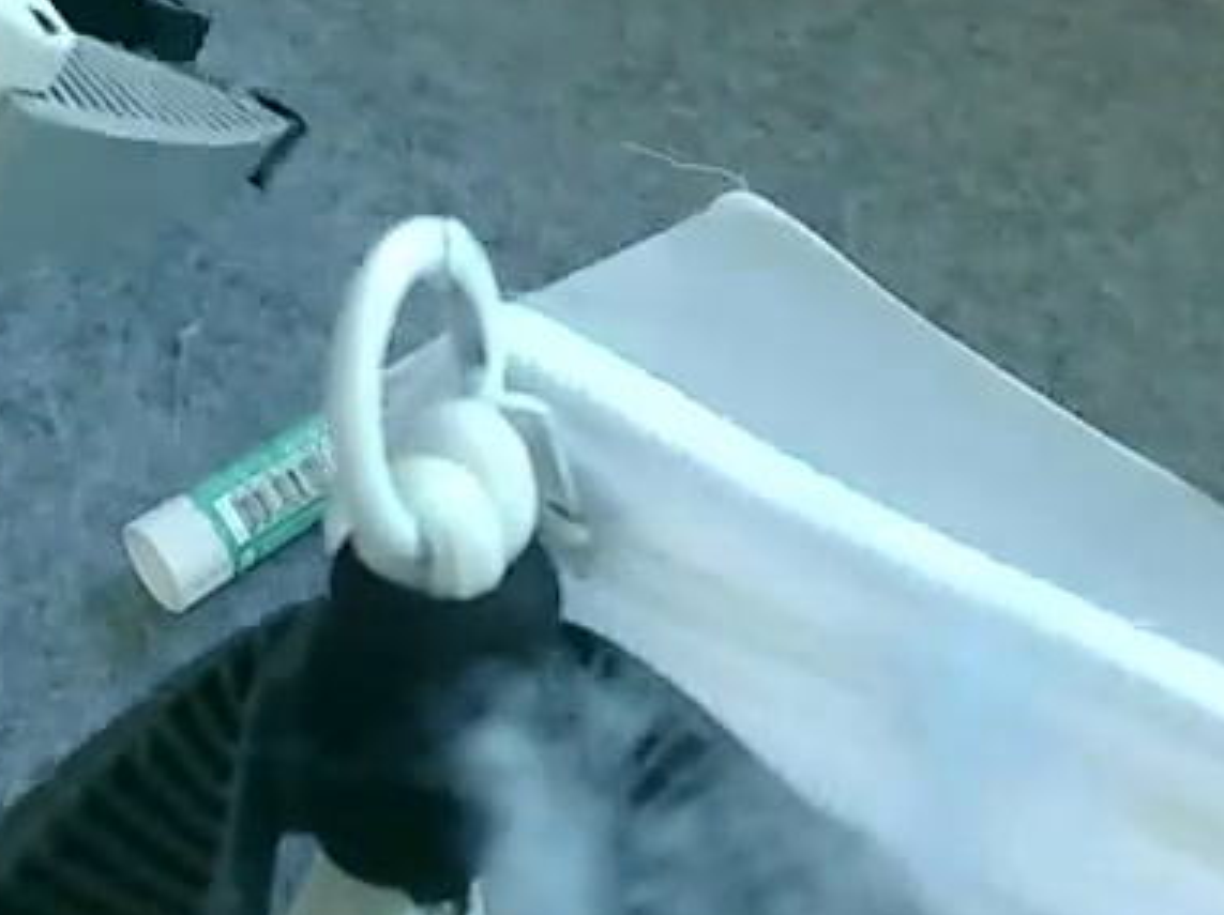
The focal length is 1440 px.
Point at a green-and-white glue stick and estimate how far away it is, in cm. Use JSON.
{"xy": [213, 531], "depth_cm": 28.5}
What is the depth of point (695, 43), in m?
0.447
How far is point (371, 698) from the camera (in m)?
0.113
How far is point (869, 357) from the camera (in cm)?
35.1
